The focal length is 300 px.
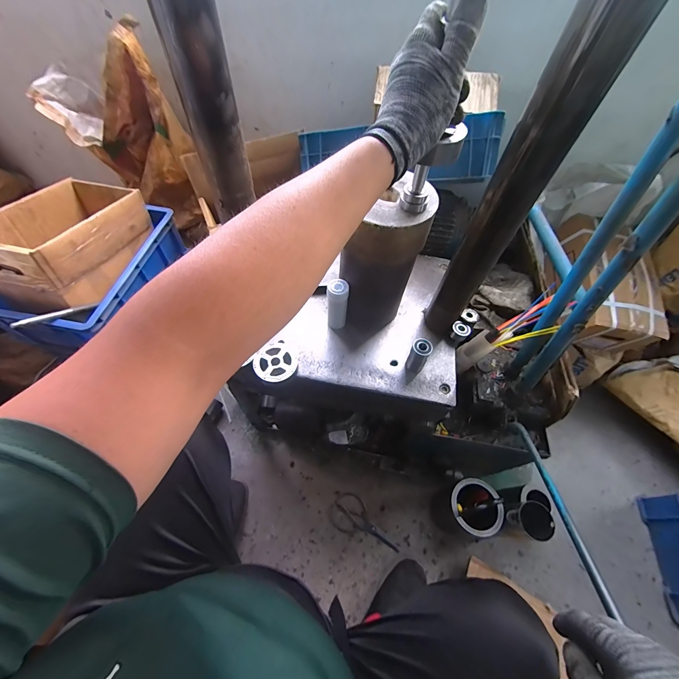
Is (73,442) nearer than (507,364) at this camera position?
Yes

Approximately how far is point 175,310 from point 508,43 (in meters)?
0.994

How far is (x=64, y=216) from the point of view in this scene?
30.70 inches

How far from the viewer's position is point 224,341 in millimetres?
213

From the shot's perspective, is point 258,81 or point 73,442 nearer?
point 73,442

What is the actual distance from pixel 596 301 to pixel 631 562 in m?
0.900

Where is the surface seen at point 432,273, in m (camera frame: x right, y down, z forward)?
(0.222, -0.158, 0.721)

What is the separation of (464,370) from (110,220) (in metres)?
0.882

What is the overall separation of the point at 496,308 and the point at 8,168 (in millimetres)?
1747

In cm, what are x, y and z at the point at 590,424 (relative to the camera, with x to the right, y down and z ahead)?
(85.4, 28.9, 102.1)

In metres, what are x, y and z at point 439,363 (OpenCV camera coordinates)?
(0.196, 0.047, 0.589)

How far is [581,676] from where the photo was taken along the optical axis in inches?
9.93

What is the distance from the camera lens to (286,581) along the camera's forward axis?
48.2 centimetres

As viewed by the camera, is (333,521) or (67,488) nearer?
(67,488)

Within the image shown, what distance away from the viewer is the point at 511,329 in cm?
60.6

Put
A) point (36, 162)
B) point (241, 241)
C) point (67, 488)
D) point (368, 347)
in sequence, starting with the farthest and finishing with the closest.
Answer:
1. point (36, 162)
2. point (368, 347)
3. point (241, 241)
4. point (67, 488)

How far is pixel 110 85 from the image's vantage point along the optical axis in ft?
2.498

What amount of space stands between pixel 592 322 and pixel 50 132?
1837mm

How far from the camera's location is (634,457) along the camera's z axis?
39.13 inches

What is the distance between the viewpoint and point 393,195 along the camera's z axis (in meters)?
0.461

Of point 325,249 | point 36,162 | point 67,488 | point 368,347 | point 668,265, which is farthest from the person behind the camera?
point 36,162

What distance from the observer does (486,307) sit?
0.751 meters

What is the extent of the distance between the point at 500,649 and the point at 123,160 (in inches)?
56.64
